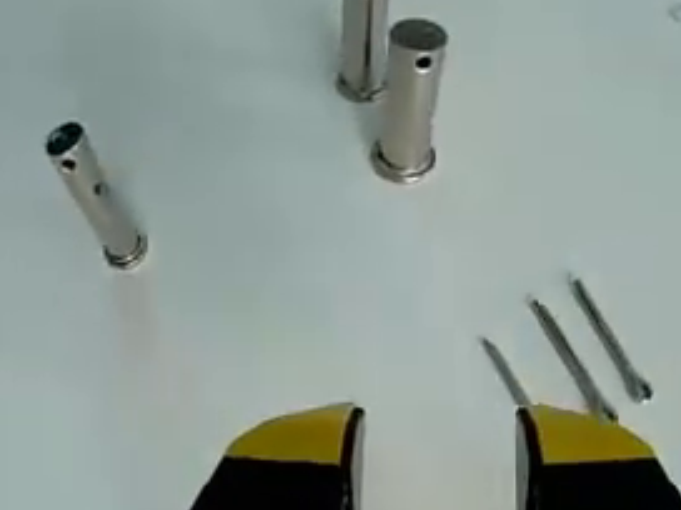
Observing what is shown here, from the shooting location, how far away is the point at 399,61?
0.164 metres

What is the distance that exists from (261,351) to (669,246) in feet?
0.540

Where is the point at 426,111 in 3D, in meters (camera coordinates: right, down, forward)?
(0.031, -0.051, 0.182)

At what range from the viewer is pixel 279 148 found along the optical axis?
0.723 feet

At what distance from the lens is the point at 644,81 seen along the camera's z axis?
240 millimetres

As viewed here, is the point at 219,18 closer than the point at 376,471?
No

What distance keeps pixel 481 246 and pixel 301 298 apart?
0.227ft

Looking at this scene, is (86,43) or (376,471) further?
(86,43)

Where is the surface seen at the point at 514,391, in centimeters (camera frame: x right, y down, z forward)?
(5.5, 4.6, 16.3)

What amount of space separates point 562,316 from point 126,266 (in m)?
0.162

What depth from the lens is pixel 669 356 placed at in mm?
164

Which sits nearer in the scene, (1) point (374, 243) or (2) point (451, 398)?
(2) point (451, 398)

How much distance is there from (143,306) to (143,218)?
1.55 inches

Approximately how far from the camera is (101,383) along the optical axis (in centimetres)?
16.8

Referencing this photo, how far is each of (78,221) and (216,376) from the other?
0.092 metres

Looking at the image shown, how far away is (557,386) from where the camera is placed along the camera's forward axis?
6.42 inches

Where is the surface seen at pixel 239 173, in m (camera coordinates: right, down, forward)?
(-0.042, -0.033, 0.214)

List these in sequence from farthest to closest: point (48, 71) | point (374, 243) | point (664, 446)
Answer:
point (48, 71)
point (374, 243)
point (664, 446)

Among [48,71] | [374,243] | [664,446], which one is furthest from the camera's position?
[48,71]

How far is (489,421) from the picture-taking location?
159 mm

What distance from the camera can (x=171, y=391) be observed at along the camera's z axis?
0.167 m

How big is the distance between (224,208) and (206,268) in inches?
1.07

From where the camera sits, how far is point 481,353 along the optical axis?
0.561 ft
